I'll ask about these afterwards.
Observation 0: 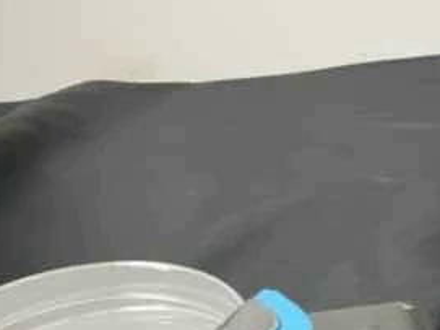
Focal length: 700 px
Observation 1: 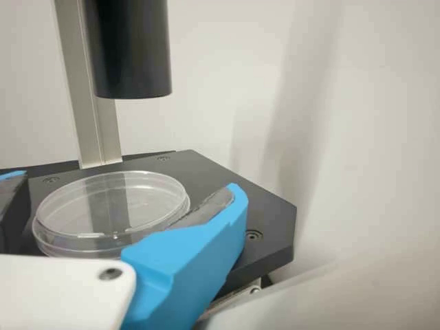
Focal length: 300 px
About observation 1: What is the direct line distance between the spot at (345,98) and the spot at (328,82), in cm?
About 3 cm, straight-line.

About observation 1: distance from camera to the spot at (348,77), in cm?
Depth: 33 cm.

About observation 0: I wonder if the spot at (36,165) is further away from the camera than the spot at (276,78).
no

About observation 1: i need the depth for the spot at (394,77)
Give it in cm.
Depth: 29 cm.

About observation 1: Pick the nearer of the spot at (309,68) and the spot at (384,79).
The spot at (384,79) is closer to the camera.

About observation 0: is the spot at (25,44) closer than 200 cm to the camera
yes

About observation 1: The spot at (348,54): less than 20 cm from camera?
no

